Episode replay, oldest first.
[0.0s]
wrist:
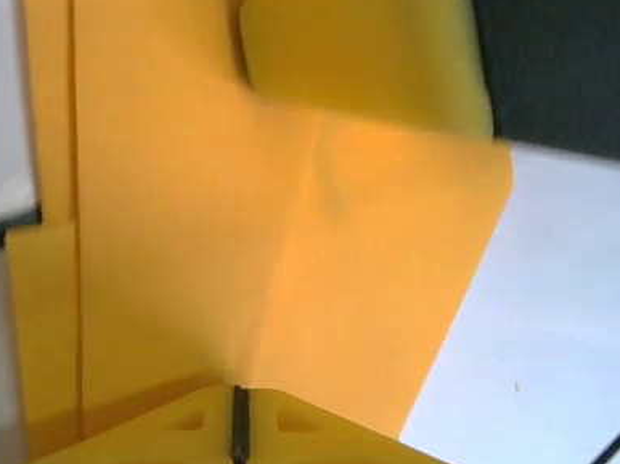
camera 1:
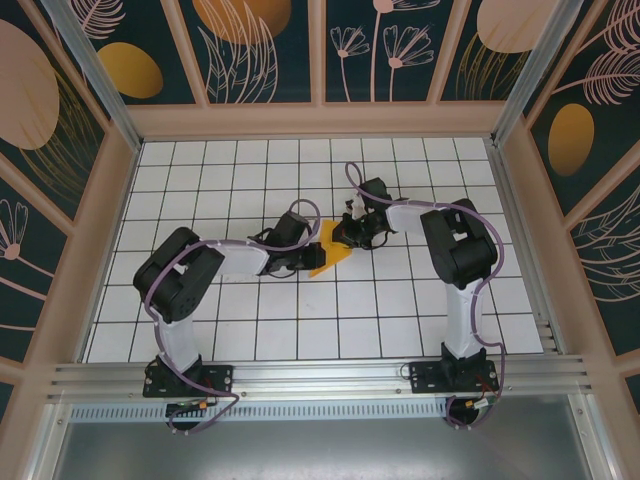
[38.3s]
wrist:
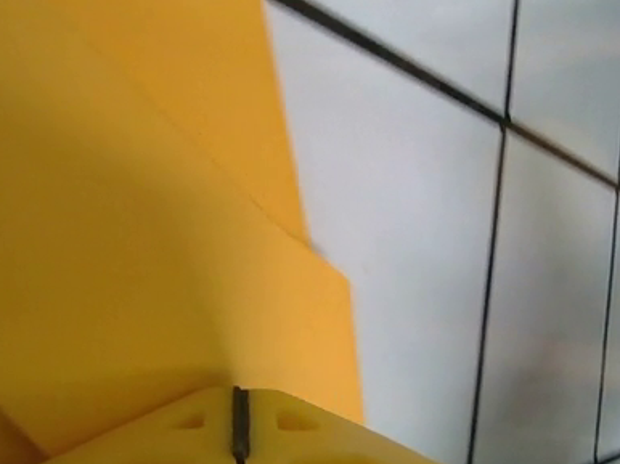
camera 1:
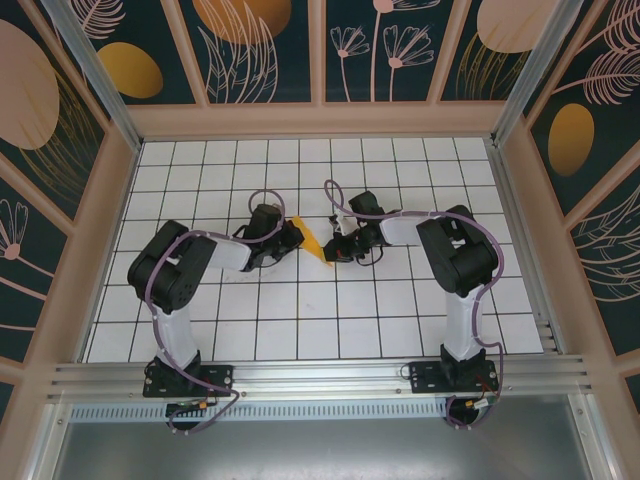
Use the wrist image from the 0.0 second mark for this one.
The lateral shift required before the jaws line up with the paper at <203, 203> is 0.6 cm to the left.
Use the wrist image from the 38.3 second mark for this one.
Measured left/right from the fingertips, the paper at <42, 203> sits 2.2 cm to the left.
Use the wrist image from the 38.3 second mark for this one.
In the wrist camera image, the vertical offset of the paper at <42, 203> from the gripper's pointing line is 4.0 cm up.
